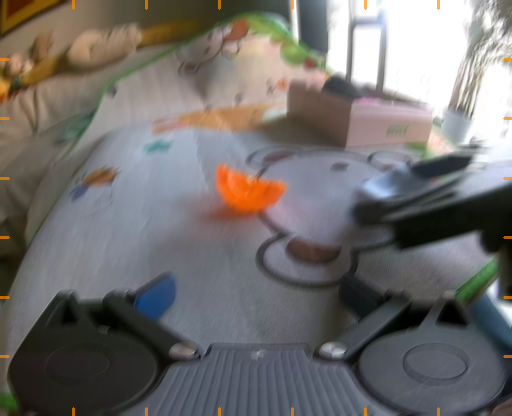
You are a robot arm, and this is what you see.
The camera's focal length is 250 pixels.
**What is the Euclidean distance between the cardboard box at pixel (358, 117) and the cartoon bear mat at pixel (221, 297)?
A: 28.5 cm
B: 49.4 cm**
A: 28.5 cm

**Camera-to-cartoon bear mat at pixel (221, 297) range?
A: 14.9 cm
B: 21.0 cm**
A: 14.9 cm

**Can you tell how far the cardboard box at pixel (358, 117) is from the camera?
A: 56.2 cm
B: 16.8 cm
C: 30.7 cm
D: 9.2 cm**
C: 30.7 cm

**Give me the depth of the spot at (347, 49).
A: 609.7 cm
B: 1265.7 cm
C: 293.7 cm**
C: 293.7 cm

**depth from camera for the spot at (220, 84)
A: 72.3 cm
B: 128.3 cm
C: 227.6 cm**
A: 72.3 cm

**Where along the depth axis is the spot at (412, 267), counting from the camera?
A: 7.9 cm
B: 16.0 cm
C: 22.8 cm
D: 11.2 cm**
B: 16.0 cm

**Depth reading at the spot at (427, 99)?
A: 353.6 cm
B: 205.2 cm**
B: 205.2 cm

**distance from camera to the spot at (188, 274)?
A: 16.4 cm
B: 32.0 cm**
A: 16.4 cm

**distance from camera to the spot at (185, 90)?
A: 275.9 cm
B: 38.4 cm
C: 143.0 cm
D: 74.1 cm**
D: 74.1 cm

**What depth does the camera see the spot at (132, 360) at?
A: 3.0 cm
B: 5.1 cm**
B: 5.1 cm

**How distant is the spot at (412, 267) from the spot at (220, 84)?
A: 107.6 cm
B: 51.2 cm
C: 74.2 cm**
C: 74.2 cm

